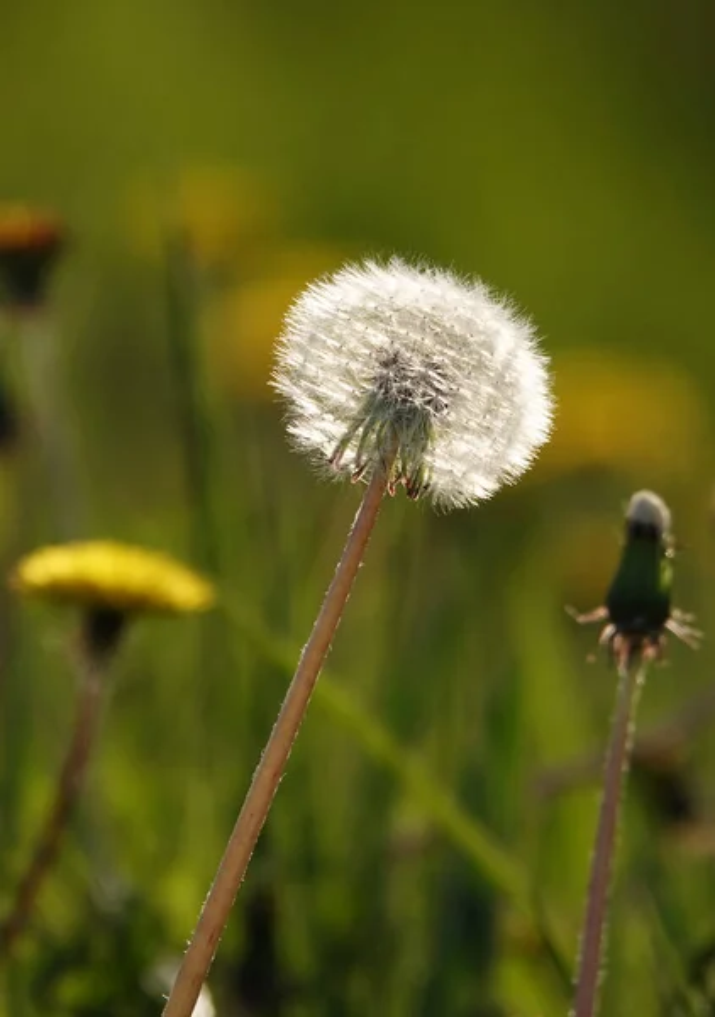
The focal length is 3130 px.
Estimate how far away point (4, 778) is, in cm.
73.8
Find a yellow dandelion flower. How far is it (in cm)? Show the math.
Pixel: (112, 578)
Edges: (16, 566), (214, 590)
Size in pixels = √((214 − 16)² + (590 − 566)²) = 199 px
Real size ≈ 4.0 cm
Depth = focal length × real size / size in pixels = 3130 × 4.0 / 199 = 62.9 cm
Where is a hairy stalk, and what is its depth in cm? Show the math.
Pixel: (605, 838)
Edges: (581, 1014), (629, 655)
Size in pixels = √((629 − 581)² + (1014 − 655)²) = 362 px
Real size ≈ 5.6 cm
Depth = focal length × real size / size in pixels = 3130 × 5.6 / 362 = 48.4 cm
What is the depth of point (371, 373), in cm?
47.2
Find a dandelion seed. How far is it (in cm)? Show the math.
Pixel: (414, 380)
Edges: (285, 326), (546, 434)
Size in pixels = √((546 − 285)² + (434 − 326)²) = 282 px
Real size ≈ 4.3 cm
Depth = focal length × real size / size in pixels = 3130 × 4.3 / 282 = 47.7 cm
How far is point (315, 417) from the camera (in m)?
0.466
